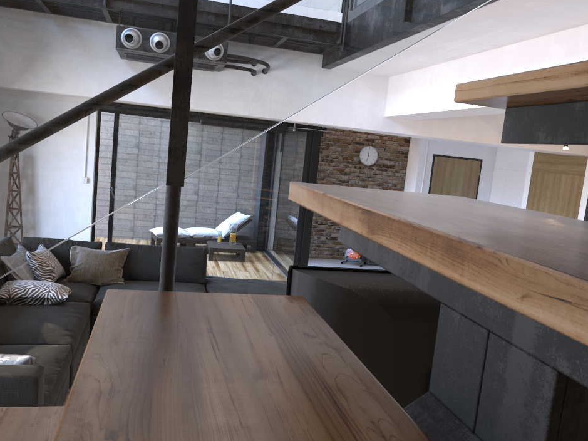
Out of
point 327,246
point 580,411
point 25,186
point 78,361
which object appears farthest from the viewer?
point 327,246

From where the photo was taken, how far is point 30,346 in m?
3.43

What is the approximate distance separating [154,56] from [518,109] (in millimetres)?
579

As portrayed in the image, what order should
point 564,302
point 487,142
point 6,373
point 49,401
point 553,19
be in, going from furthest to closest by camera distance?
point 487,142 → point 553,19 → point 49,401 → point 6,373 → point 564,302

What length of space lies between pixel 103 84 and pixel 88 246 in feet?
15.3

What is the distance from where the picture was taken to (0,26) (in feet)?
2.65

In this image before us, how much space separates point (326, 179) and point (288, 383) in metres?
9.62

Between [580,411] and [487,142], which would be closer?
[580,411]

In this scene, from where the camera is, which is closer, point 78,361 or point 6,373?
point 6,373

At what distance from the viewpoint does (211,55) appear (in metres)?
0.88

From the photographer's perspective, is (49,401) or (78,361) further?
(78,361)

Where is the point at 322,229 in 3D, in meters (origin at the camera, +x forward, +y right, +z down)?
(10.24, 0.52, 0.17)

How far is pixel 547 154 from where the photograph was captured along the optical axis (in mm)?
8130

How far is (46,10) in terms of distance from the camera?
819mm

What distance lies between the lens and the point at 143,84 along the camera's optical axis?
864 millimetres

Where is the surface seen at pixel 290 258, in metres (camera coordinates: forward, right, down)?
(7.03, -0.04, 0.48)

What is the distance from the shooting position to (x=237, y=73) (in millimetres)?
893

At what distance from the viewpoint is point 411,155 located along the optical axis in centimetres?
1031

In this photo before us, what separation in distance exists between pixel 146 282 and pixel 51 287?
105 cm

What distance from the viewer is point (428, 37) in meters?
4.20

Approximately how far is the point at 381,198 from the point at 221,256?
649 centimetres

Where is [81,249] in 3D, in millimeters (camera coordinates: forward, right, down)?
(5086, -1938, 265)

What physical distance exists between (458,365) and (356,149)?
32.2 ft
